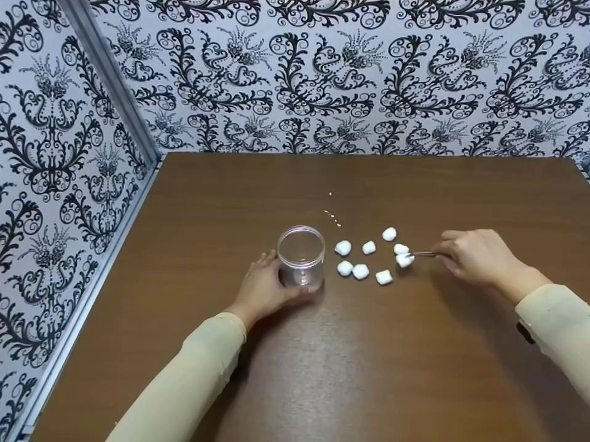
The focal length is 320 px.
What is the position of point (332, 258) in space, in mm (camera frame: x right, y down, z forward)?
(78, 77, 657)

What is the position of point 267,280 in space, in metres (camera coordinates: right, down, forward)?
(-0.046, 0.102, 0.557)

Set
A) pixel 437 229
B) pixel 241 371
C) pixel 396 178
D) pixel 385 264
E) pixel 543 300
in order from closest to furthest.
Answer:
pixel 543 300, pixel 241 371, pixel 385 264, pixel 437 229, pixel 396 178

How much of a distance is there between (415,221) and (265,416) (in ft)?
1.62

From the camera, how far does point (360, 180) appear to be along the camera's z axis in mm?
834

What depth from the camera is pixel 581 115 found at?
72.1cm

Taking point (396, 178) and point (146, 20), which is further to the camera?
point (396, 178)

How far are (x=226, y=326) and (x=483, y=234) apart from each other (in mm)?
423

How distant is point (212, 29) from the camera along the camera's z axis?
643mm

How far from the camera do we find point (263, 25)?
2.037ft

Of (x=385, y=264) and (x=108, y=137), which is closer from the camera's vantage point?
(x=385, y=264)

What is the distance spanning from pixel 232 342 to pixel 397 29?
619mm

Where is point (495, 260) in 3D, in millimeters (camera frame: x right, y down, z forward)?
(303, 59, 469)

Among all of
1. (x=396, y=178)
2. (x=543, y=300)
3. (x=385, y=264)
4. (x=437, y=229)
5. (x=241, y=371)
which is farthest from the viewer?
(x=396, y=178)

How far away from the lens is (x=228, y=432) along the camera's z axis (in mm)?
495

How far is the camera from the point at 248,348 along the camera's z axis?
1.836ft

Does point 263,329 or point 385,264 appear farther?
point 385,264

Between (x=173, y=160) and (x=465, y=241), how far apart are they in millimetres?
759

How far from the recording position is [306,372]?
0.53m

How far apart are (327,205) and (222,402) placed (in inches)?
17.80

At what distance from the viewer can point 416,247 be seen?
0.66m

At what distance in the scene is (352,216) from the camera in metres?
0.74

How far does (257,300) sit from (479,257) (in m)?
0.35
